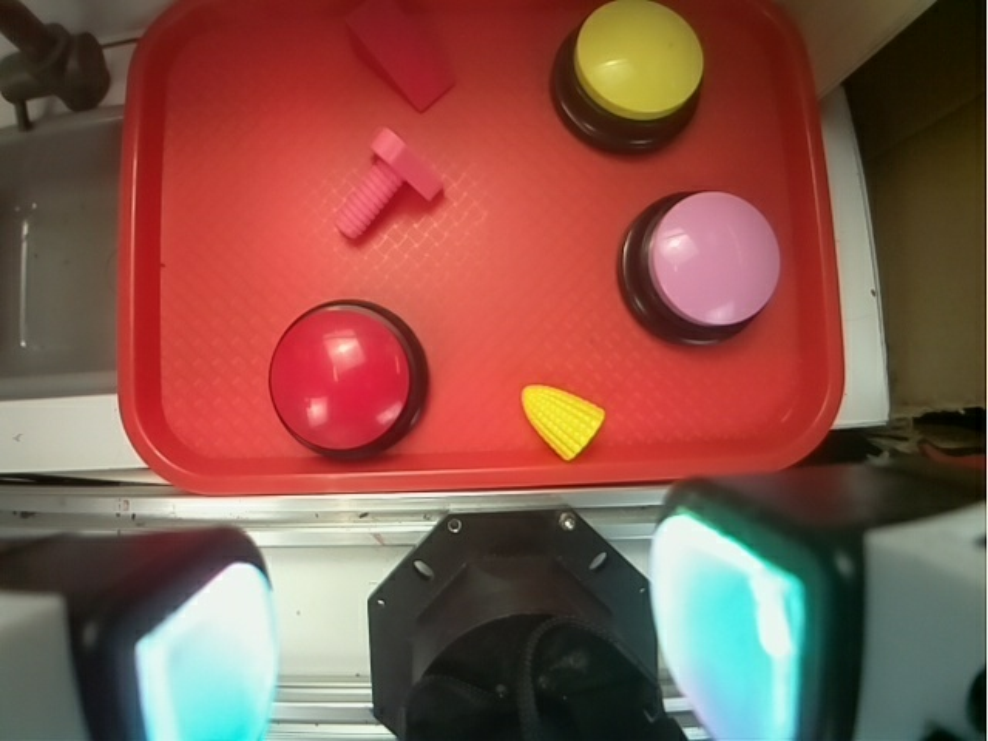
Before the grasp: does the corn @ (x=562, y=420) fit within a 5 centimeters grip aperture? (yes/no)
yes
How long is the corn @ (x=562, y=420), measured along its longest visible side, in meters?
0.045 meters
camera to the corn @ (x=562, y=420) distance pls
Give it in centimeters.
27.1 centimeters
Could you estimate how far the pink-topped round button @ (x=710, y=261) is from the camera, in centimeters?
26.8 centimeters
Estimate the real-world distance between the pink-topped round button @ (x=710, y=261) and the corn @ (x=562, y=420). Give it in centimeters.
11.6 centimeters
